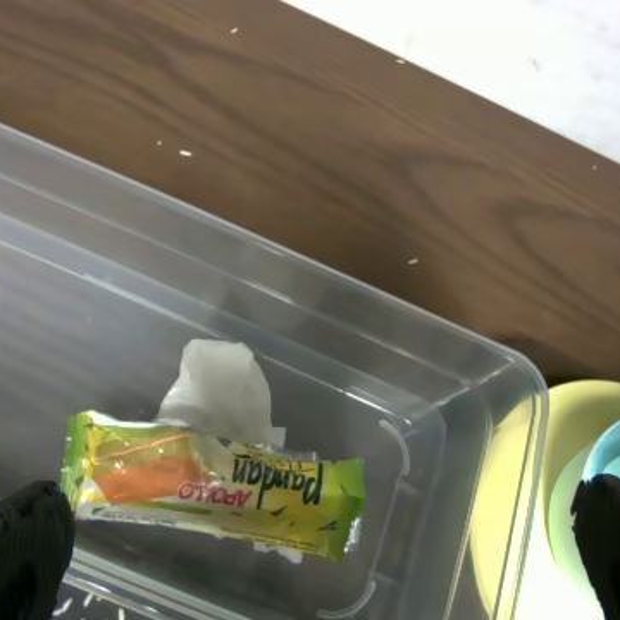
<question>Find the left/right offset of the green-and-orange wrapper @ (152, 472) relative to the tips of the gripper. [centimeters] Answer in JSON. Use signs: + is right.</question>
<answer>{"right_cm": -7.2}</answer>
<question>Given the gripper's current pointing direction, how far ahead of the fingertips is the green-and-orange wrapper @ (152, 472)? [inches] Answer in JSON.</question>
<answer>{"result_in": 4.6}</answer>
